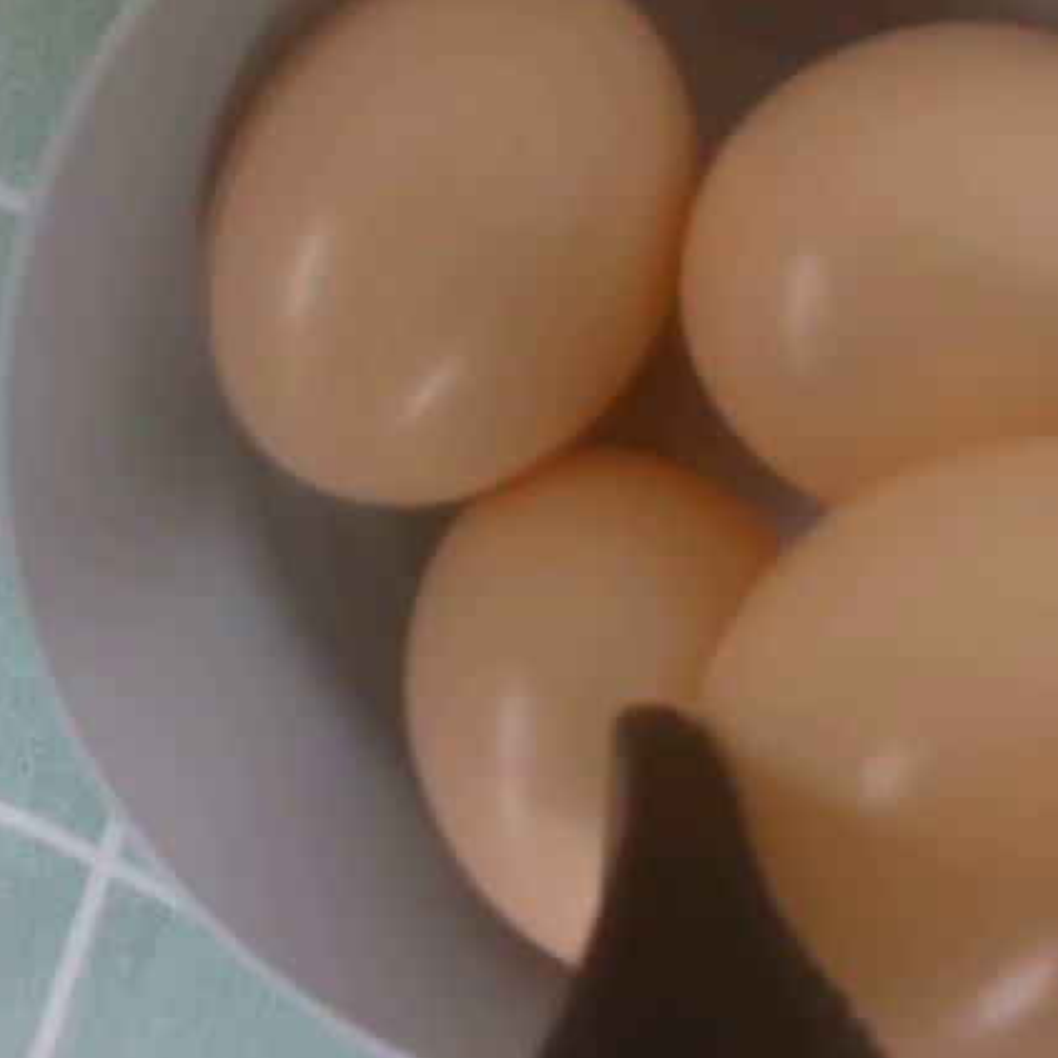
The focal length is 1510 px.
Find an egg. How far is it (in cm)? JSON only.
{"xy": [457, 184], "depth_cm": 13.4}
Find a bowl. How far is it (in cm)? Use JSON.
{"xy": [219, 610], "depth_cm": 16.9}
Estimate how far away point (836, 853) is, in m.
0.105
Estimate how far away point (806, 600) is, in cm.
11.4
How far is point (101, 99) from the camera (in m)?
0.136
